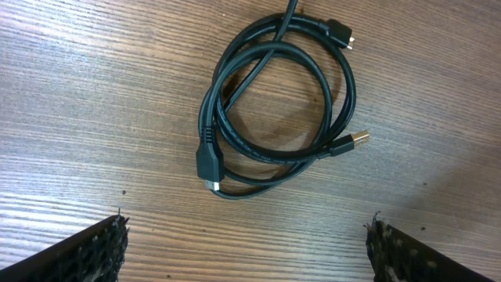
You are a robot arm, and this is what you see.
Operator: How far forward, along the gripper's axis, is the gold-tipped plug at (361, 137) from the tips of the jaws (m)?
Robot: I'd say 0.100 m.
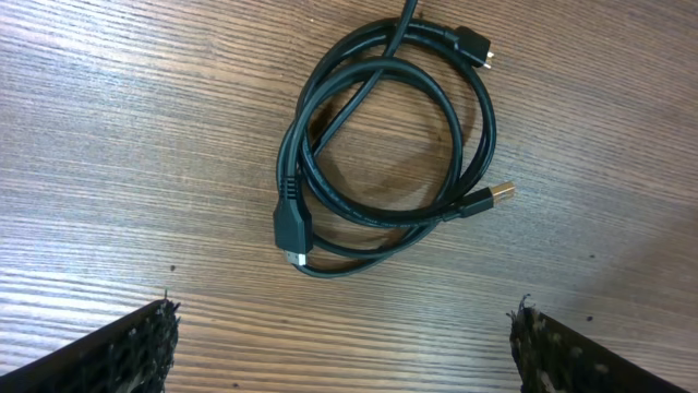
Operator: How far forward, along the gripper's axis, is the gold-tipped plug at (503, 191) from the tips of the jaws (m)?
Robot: I'd say 0.102 m.
